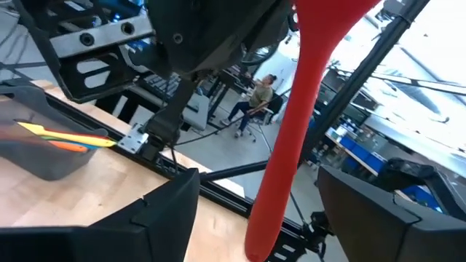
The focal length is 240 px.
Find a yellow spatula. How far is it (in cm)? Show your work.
Position in the image: (99, 142)
Edge pixels: (23, 127), (114, 145)
Span in the image = √((114 - 23)² + (145 - 127)²) = 93 px
Physical span ≈ 15.6 cm
Distance from the camera = focal length × physical span / span in the image = 240 × 15.6 / 93 = 40.3 cm
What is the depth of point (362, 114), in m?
5.323
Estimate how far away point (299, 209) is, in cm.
316.6
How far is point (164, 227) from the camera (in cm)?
6.9
